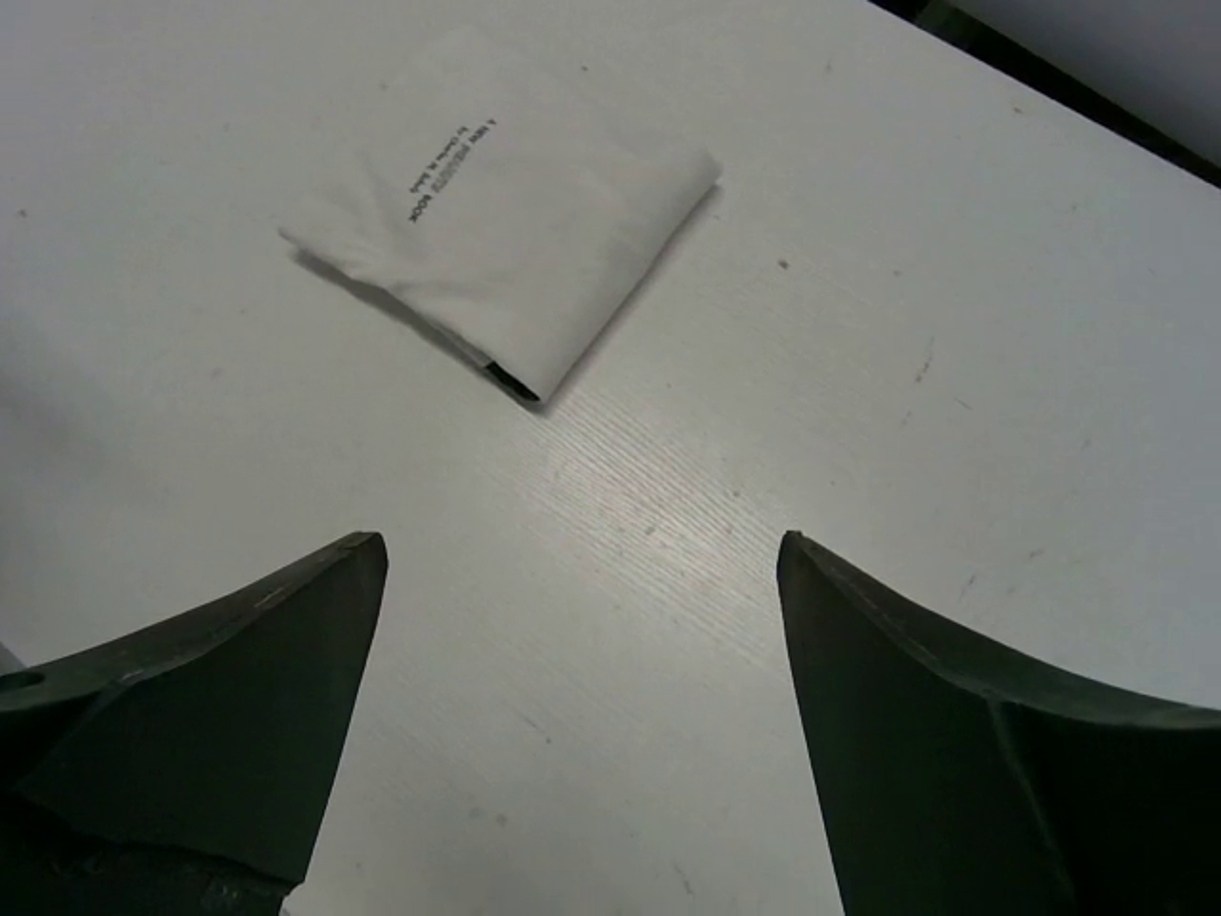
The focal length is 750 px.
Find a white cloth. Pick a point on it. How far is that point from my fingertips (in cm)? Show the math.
Where the fingertips would meet: at (579, 552), depth ≈ 14.9 cm
White cloth: at (506, 205), depth ≈ 46.5 cm
Ahead = object depth − fingertip depth = 46.5 − 14.9 = 31.6 cm
Right of the fingertips ≈ -5.9 cm
Down from the fingertips ≈ -18.1 cm
Straight-line distance = √(ahead² + right² + down²) = √(31.6² + (-5.9)² + (-18.1)²) = 36.9 cm
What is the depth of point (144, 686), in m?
0.074
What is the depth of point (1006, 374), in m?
0.464
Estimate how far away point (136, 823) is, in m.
0.073
